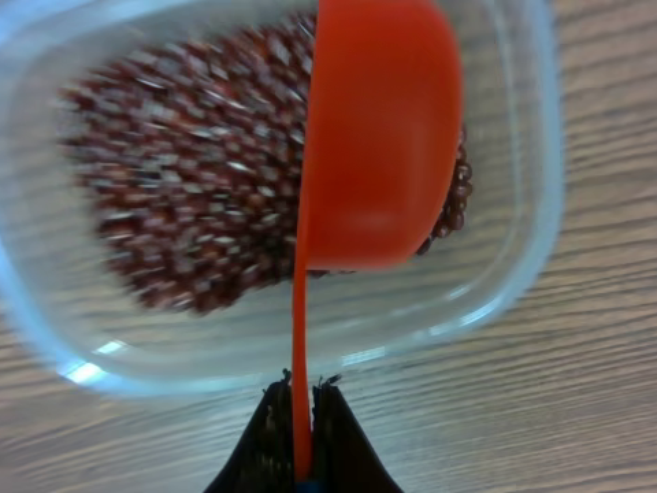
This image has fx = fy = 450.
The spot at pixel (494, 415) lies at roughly 23 centimeters from the camera.
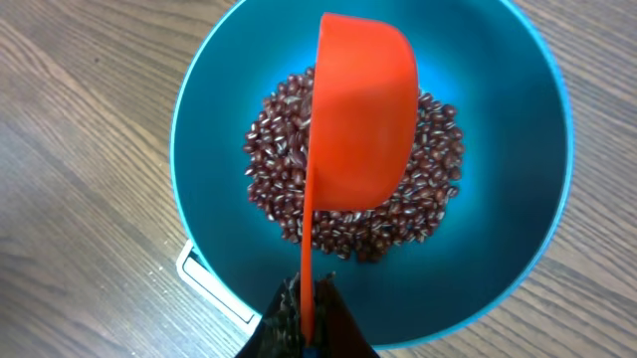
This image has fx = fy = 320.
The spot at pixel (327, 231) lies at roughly 19 centimeters from the camera.
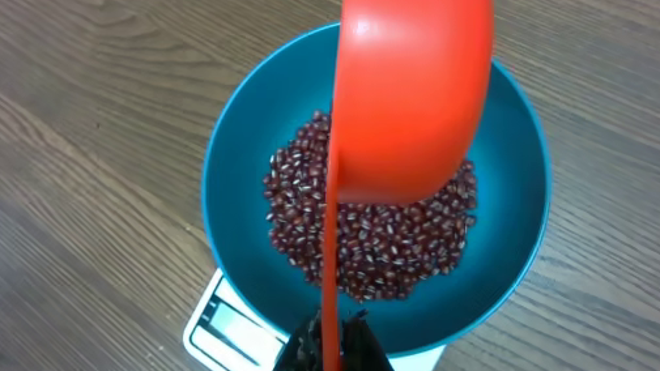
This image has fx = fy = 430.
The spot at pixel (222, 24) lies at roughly 36 centimeters from the camera.
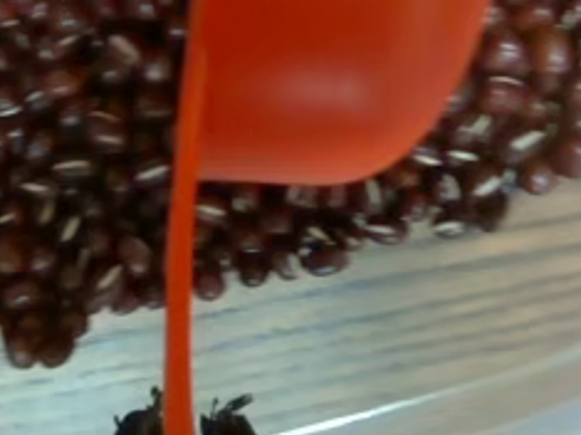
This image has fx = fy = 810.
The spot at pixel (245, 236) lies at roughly 13 centimeters from the camera.
